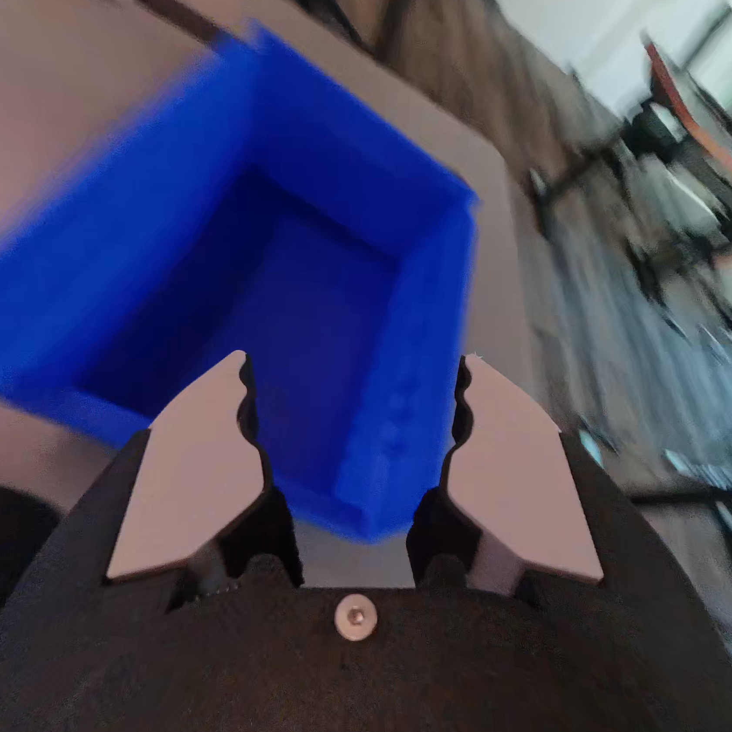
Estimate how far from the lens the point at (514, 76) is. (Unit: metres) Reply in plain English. I'd say 3.05 meters.
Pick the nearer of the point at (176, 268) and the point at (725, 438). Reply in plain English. The point at (176, 268).
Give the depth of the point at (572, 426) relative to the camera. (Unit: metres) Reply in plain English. Roughly 1.60 meters.
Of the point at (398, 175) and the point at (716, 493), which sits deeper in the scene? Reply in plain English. The point at (716, 493) is the farther one.
